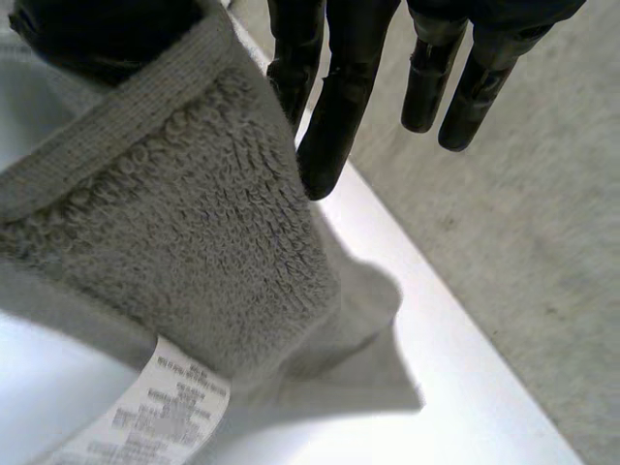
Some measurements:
The spot at pixel (510, 153) is at a depth of 23.8 inches.
Comparing how far the spot at pixel (552, 254) and the spot at pixel (449, 391) are from the camera, the farther is the spot at pixel (552, 254).
The spot at pixel (571, 403) sits 22.1 inches from the camera.
The camera is separated from the spot at pixel (607, 340) by 21.1 inches.
From the viewpoint of this photo, the spot at pixel (530, 89) is 23.1 inches away.
